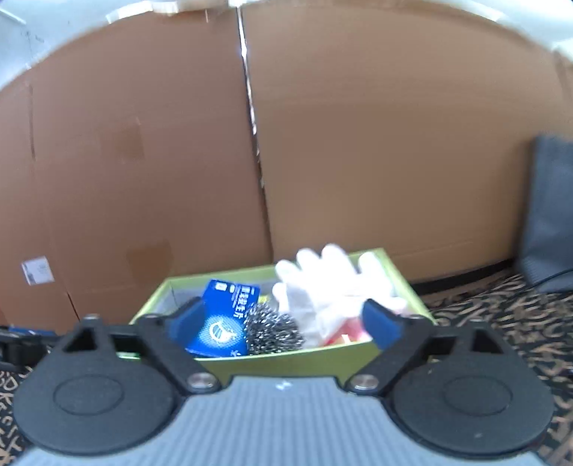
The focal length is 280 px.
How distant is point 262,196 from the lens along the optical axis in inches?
12.69

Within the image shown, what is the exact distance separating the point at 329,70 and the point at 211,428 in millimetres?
350

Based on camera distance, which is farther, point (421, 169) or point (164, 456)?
point (421, 169)

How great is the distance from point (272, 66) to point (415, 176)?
224 mm

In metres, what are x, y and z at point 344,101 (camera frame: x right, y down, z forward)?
(0.069, -0.158, 0.304)

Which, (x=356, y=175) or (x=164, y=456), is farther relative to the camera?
(x=356, y=175)

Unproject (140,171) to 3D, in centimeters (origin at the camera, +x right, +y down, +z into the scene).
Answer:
(-17.4, -7.5, 29.7)

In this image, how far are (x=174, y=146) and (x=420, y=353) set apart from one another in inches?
12.34

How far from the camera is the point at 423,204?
343mm

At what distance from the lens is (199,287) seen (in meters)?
0.323

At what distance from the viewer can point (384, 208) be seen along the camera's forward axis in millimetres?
338

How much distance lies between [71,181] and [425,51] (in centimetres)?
50.9

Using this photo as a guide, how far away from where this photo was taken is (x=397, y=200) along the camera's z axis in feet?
1.107

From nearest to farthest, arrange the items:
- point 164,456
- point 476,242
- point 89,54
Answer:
point 164,456 < point 89,54 < point 476,242

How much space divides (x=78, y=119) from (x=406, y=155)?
43.3cm

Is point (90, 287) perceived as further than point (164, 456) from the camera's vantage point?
Yes

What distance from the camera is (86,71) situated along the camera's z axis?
0.839 ft

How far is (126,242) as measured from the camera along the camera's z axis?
0.311 m

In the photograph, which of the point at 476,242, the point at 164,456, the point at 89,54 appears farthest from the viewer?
the point at 476,242

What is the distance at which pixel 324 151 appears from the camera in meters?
0.316

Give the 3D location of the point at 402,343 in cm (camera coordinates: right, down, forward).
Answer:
(3.5, 3.3, 7.4)

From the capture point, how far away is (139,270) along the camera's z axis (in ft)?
1.052

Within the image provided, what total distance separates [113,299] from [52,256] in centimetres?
12.2
